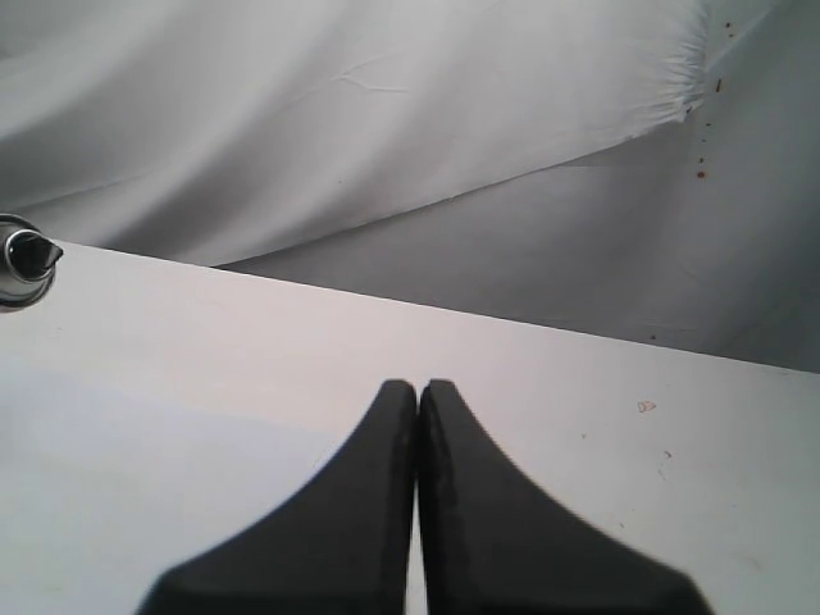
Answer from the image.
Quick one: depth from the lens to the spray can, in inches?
15.5 inches

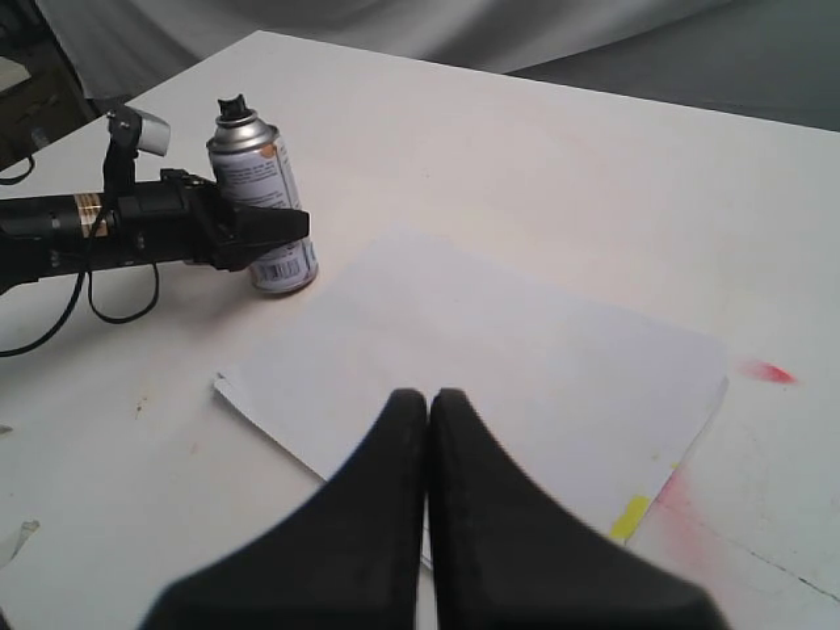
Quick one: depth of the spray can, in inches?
18.9 inches

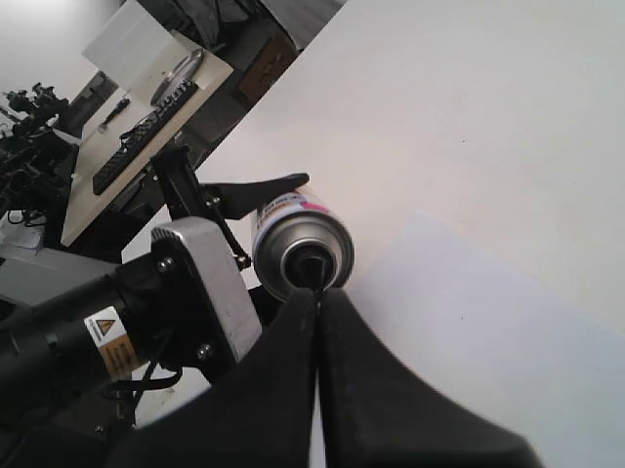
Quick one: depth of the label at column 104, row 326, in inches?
10.0 inches

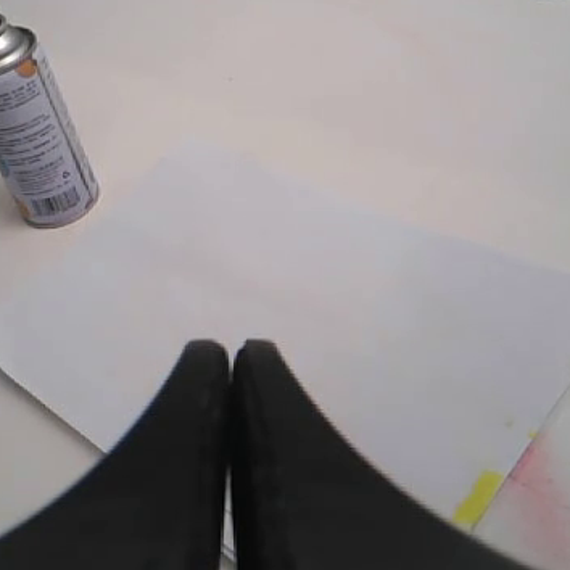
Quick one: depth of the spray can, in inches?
19.0 inches

